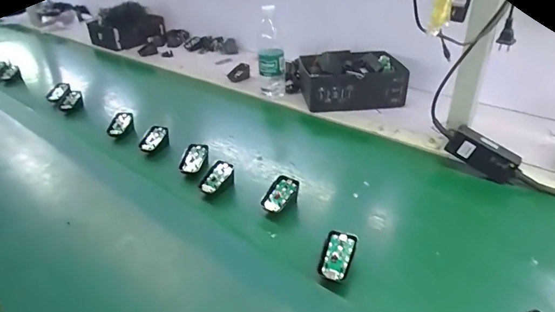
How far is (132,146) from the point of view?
0.877 metres

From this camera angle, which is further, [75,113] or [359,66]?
[75,113]

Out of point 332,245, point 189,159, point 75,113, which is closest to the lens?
point 332,245

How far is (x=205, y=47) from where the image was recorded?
4.858 feet

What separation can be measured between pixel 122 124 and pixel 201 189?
0.350 m

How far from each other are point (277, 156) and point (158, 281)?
55.3cm

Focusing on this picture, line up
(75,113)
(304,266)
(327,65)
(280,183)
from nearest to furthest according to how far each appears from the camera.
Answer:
(304,266)
(280,183)
(327,65)
(75,113)

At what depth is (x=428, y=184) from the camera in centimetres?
82.5

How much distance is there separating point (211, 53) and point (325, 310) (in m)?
1.094

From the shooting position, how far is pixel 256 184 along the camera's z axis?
70.2 centimetres

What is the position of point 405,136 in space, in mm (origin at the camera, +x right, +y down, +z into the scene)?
(271, -42, 799)

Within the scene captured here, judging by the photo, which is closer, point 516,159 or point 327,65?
point 516,159

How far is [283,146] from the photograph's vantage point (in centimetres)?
101.8

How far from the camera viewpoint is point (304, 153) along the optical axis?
98.1 cm

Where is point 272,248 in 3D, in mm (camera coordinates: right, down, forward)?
(-8, 141, 575)

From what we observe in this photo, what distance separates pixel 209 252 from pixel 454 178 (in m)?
0.507

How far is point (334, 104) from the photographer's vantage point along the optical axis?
905 mm

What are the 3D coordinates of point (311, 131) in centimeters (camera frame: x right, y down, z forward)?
(8.2, -5.9, 91.1)

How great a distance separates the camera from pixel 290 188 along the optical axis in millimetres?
630

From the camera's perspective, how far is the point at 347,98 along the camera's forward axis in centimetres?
90.4

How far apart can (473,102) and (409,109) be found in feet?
0.835

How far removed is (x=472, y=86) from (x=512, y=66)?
0.421m

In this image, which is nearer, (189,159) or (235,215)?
(235,215)
